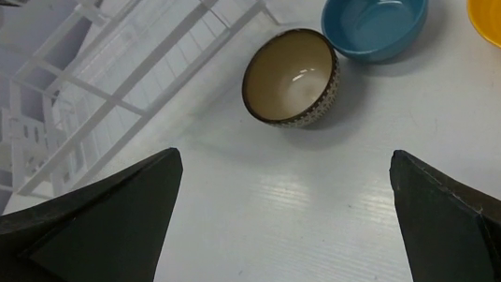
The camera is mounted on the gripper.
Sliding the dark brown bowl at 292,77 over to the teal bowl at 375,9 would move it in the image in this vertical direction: up.
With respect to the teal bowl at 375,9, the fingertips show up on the left side of the frame.
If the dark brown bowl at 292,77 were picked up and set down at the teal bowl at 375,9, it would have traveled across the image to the right.
